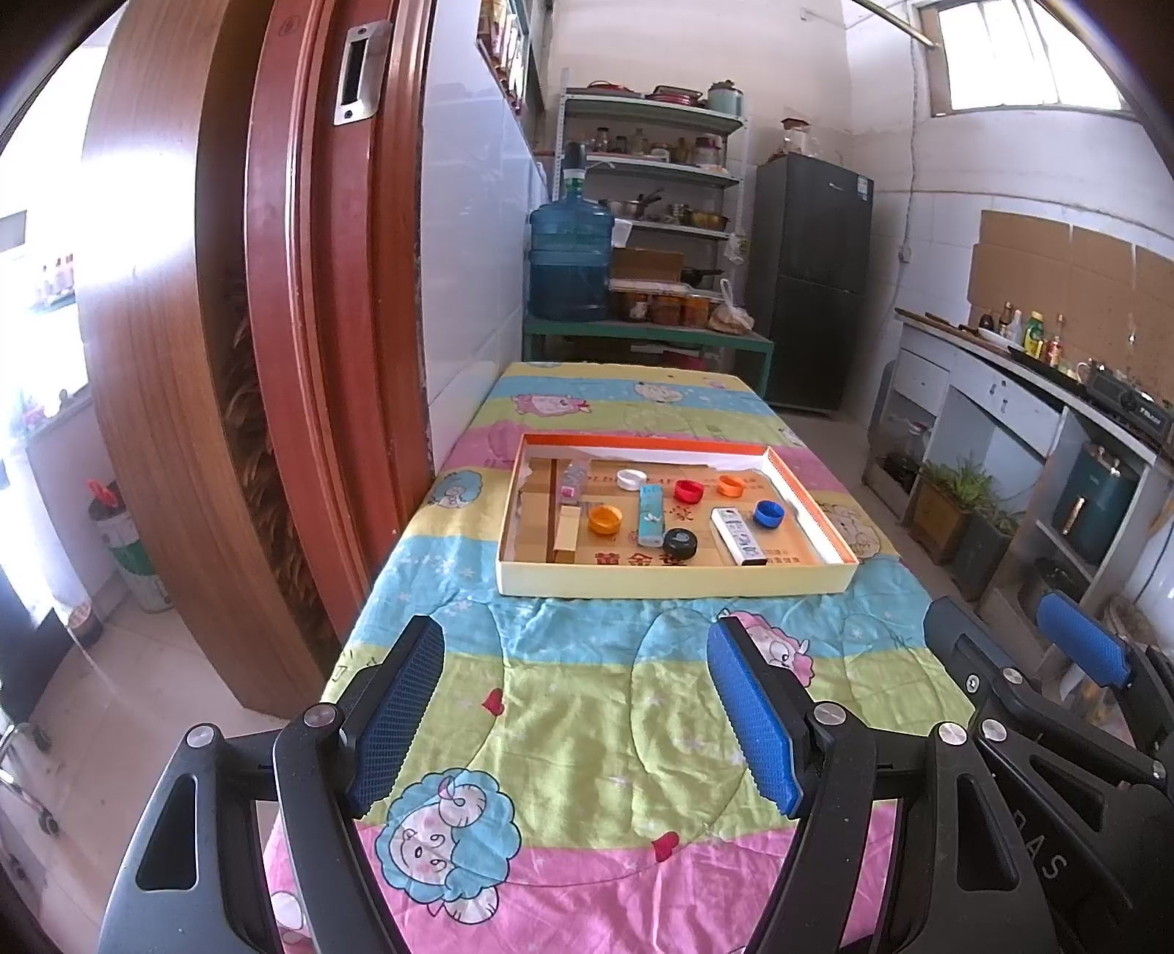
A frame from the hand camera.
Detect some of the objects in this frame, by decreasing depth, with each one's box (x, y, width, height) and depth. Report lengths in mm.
1. black refrigerator: [745, 154, 128, 257], 1902 mm
2. blue water jug: [528, 167, 86, 154], 1262 mm
3. white plastic ring: [616, 469, 32, 22], 488 mm
4. orange plastic ring: [717, 476, 29, 22], 471 mm
5. red plastic ring: [674, 480, 30, 24], 449 mm
6. blue plastic ring: [754, 500, 31, 29], 441 mm
7. orange plastic ring: [588, 505, 35, 31], 416 mm
8. white remote control: [712, 507, 56, 59], 395 mm
9. wooden block: [554, 505, 28, 59], 390 mm
10. black round cap: [663, 528, 35, 33], 384 mm
11. shallow cardboard box: [496, 433, 363, 166], 327 mm

